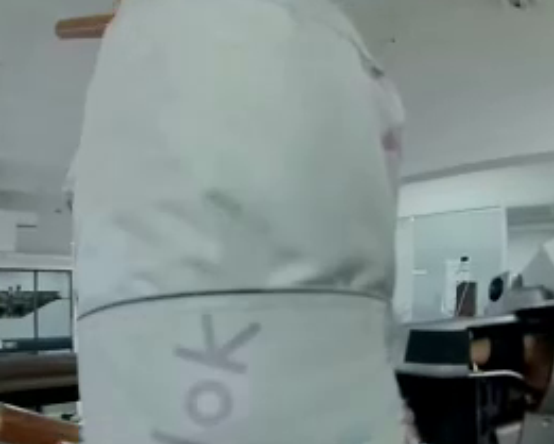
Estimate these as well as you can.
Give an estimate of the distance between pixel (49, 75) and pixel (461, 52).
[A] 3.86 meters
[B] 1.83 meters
A
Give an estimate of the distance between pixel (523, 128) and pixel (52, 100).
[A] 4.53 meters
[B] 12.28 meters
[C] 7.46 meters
A
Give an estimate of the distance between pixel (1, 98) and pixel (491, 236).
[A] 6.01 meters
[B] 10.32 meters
A
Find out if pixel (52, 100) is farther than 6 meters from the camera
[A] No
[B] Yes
A
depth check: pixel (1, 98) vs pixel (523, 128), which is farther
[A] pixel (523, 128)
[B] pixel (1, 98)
B
